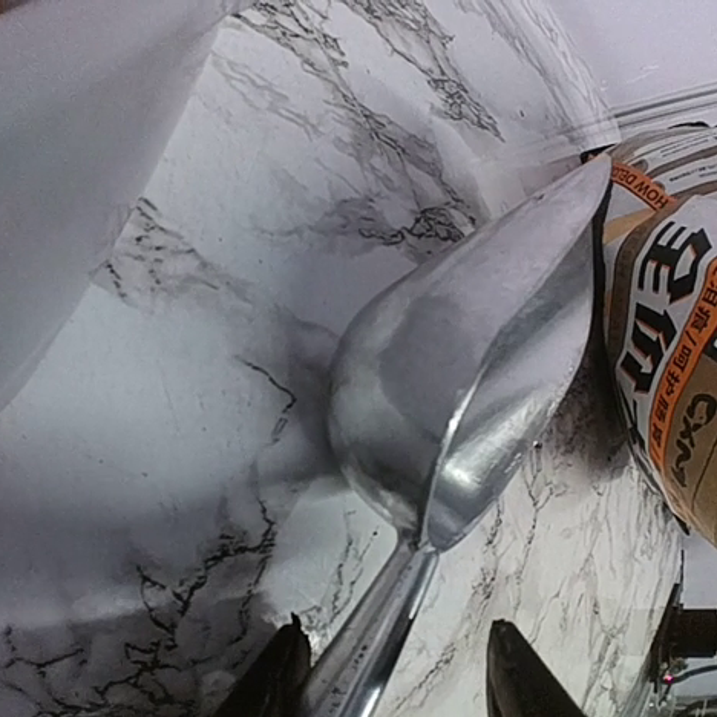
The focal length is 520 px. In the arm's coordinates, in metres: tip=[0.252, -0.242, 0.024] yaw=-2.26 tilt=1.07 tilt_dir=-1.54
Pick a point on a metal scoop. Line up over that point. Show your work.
Metal scoop: pixel (452, 371)
Where the gripper would land: (326, 630)
Offset right in the picture ≈ -0.006 m, after correcting for the viewing angle (in raw pixels, the point is right of the landing spot)
Offset up in the picture ≈ 0.052 m
Picture right, in the arm's axes = (cos(yaw), sin(yaw)) = (cos(-2.26), sin(-2.26)) = (-0.636, -0.772)
Picture up, in the arm's axes = (-sin(yaw), cos(yaw)) = (0.772, -0.636)
Move = offset right * picture right + offset up * picture up = -0.006 * (-0.636, -0.772) + 0.052 * (0.772, -0.636) = (0.044, -0.028) m
Goal = tip + move = (0.252, -0.242) + (0.044, -0.028) = (0.296, -0.270) m
Distance to move = sqrt(0.044^2 + (-0.028)^2) = 0.052 m
Lined up already (within 0.02 m)? 0.052 >= 0.02, so no
